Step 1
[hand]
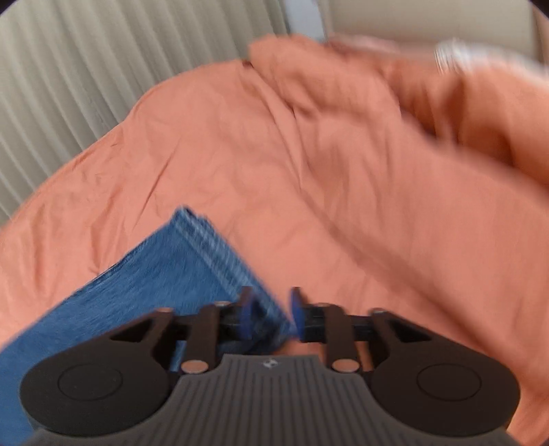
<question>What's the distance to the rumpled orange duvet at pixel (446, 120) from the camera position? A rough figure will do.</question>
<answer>Its depth is about 7 inches.</answer>
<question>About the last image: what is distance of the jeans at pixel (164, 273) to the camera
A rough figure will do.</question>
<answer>I'd say 9 inches.</answer>
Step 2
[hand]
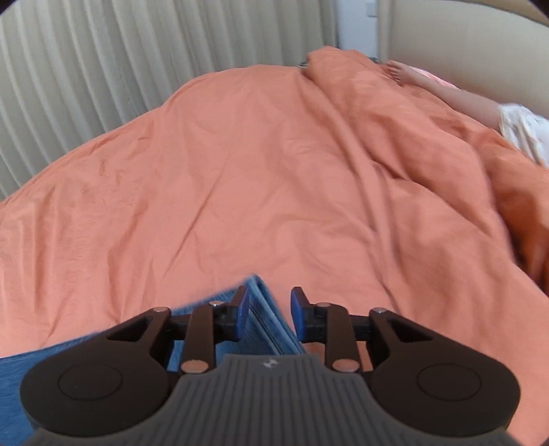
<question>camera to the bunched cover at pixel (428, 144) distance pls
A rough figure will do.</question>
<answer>9 inches.</answer>
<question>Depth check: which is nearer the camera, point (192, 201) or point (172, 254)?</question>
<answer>It's point (172, 254).</answer>
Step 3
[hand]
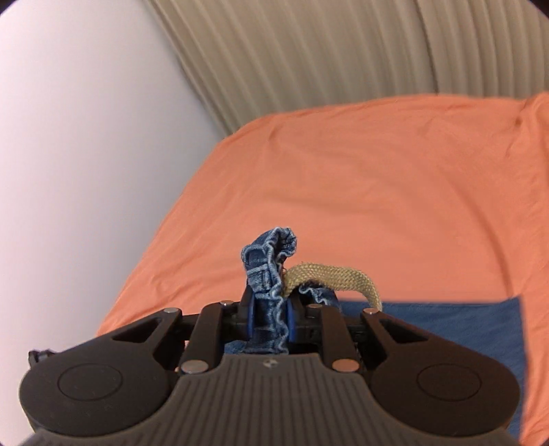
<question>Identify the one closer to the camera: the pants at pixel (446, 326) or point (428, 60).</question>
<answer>The pants at pixel (446, 326) is closer.</answer>
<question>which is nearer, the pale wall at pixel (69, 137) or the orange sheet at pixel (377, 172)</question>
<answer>The orange sheet is closest.</answer>
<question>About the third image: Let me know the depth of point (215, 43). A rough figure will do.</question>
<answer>Depth: 42 inches.</answer>
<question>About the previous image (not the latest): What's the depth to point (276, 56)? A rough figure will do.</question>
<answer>Estimated at 42 inches.</answer>
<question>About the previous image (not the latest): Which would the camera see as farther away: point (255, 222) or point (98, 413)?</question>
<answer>Point (255, 222).</answer>
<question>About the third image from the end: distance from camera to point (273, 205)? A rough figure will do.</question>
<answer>Close to 10 inches.</answer>
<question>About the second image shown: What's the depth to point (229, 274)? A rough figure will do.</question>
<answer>9 inches, roughly.</answer>
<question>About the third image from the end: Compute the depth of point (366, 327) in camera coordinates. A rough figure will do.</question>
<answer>I'd estimate 3 inches.</answer>
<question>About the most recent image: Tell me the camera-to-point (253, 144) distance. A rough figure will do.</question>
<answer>It's about 34 inches away.</answer>
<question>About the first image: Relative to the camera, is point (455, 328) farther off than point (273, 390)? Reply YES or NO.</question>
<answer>YES</answer>
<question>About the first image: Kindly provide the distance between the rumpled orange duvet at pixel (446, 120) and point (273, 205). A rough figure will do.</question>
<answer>Straight line: 7 inches.</answer>
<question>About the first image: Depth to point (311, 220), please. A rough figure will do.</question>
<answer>Roughly 9 inches.</answer>
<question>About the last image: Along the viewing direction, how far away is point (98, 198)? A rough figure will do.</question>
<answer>About 37 inches from the camera.</answer>
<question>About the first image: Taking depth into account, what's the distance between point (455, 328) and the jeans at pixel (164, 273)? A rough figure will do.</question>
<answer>About 9 inches apart.</answer>
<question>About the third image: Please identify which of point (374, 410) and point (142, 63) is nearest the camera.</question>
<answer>Point (374, 410), by the look of it.</answer>
